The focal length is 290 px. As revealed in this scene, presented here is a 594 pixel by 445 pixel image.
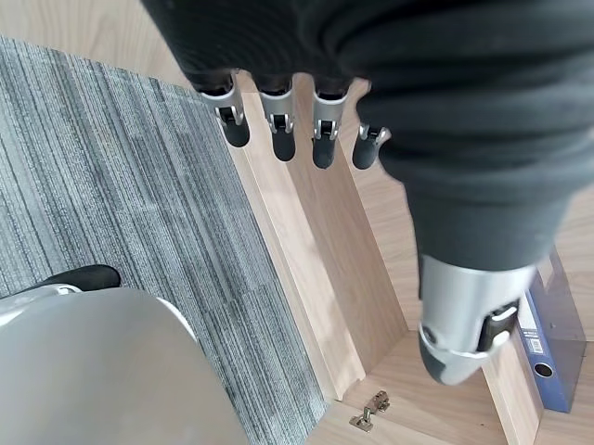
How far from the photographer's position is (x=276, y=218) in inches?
26.30

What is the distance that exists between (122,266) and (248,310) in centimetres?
26.5

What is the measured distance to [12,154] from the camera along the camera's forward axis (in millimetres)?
458

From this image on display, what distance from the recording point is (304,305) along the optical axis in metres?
0.665

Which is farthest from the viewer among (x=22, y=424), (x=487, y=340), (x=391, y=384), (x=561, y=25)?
(x=391, y=384)

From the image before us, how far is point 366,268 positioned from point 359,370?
0.858ft

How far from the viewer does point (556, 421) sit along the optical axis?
437mm

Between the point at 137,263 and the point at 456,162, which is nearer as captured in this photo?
the point at 456,162

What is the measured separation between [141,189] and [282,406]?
0.554 m

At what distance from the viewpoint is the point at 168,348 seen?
0.487ft

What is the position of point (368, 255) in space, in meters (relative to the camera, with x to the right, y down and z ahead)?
(0.181, 0.053, 0.817)

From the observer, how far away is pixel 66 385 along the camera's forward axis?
0.356 feet

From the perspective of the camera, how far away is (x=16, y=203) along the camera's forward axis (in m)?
0.450

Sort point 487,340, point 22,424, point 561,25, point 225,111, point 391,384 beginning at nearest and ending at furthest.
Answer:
point 561,25 < point 487,340 < point 22,424 < point 225,111 < point 391,384

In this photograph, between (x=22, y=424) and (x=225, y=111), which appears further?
(x=225, y=111)

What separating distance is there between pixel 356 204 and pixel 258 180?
0.309m

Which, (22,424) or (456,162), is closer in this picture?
(456,162)

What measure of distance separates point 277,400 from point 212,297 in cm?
27.9

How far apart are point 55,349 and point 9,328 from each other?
1.9 centimetres

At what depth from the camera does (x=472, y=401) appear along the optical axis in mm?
523

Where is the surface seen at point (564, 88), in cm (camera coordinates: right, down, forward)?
(3.5, -2.0, 3.9)

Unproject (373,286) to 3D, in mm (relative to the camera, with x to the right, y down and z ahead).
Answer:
(194, 140, 806)

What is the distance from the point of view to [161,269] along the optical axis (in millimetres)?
561
